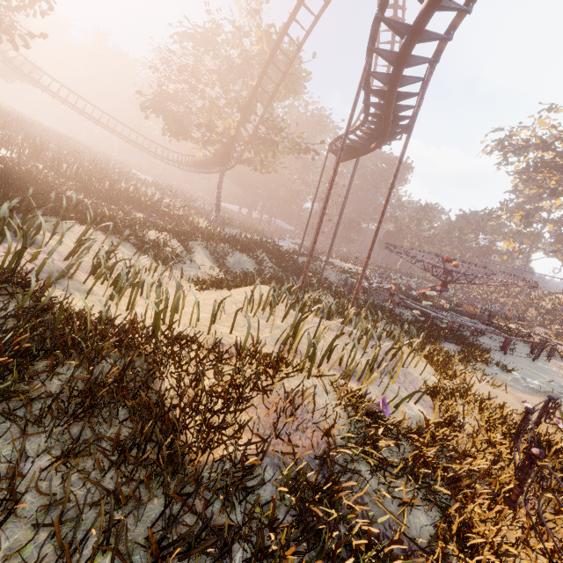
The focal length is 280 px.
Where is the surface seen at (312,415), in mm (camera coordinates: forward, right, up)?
(4203, 466, -2003)

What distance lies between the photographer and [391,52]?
8875 mm

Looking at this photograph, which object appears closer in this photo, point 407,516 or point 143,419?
point 143,419

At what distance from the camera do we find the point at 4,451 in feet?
9.41

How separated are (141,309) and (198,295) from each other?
312cm

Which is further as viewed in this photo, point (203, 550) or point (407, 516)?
point (407, 516)

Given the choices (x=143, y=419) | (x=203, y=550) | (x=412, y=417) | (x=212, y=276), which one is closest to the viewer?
(x=203, y=550)

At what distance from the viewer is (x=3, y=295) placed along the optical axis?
15.3ft

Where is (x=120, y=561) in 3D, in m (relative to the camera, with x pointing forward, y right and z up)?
(2.21, -1.27, -2.20)

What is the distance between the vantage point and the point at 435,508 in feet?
14.8

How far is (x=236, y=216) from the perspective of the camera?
57.2 meters

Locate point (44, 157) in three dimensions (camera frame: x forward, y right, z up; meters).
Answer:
(20.17, -16.99, 8.86)

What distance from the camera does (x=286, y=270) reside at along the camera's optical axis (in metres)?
20.1

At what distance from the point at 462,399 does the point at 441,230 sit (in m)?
74.5

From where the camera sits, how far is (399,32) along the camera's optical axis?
798 centimetres

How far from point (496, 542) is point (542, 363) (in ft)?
51.8

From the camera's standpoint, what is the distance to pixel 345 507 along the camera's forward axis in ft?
11.2

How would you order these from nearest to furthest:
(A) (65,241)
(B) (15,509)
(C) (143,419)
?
1. (B) (15,509)
2. (C) (143,419)
3. (A) (65,241)

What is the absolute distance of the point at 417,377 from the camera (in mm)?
8992

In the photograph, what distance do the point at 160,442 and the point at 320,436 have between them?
2.16 meters

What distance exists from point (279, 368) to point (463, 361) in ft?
30.6

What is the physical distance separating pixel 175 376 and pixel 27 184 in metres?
13.5

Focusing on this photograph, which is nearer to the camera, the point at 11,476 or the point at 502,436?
the point at 11,476
